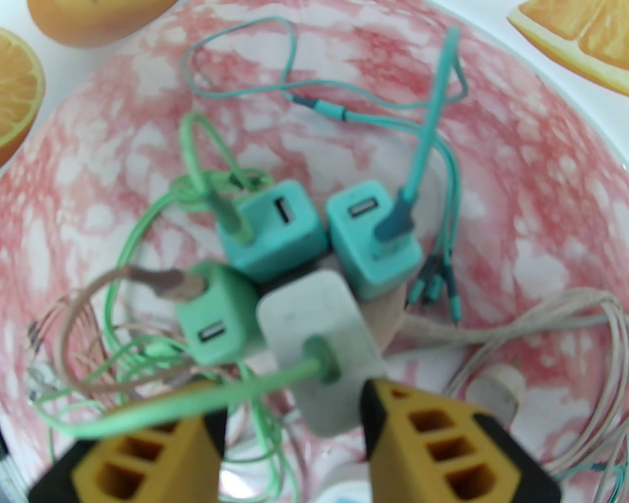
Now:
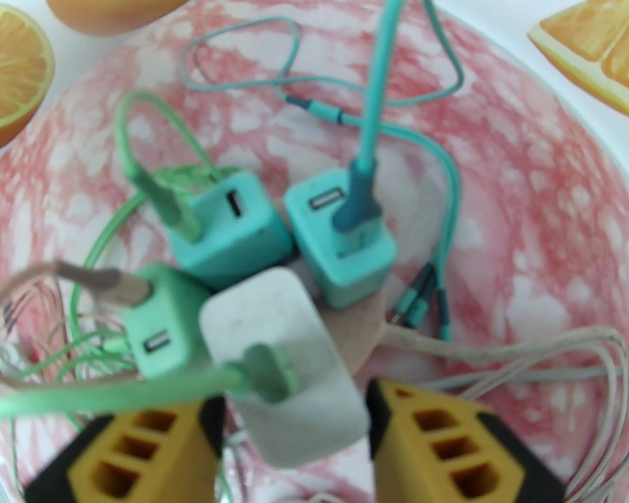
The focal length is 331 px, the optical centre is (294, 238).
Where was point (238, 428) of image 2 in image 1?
[291, 408]
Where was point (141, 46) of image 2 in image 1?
[135, 54]
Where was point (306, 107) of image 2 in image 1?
[313, 106]
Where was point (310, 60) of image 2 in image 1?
[309, 58]
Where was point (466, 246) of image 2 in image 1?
[472, 217]
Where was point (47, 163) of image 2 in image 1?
[55, 178]
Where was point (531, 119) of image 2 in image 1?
[517, 97]
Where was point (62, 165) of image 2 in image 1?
[71, 179]
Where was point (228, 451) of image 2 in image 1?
[283, 430]
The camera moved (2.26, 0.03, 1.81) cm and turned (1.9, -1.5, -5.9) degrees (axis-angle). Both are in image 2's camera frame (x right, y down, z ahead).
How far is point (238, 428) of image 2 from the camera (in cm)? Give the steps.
Same point in image 1: (291, 408)
Lens distortion: too large to triangulate
Depth by eye ≈ 15.2 cm
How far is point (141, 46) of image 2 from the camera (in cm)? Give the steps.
Same point in image 1: (135, 54)
Lens distortion: too large to triangulate
Depth by eye ≈ 31.2 cm
